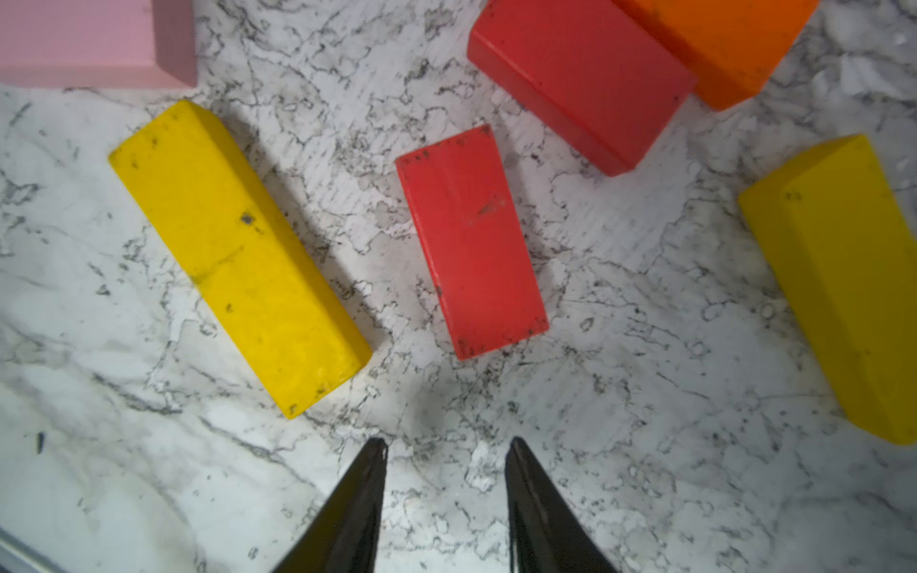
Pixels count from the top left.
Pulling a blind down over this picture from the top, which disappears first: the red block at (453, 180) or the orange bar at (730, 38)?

the orange bar

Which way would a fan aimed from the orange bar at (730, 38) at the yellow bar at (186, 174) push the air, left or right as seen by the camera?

left

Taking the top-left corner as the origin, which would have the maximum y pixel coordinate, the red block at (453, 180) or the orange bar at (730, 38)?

the red block

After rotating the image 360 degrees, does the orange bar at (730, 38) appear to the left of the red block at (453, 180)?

no

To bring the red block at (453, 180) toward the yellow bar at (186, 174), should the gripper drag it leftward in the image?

yes

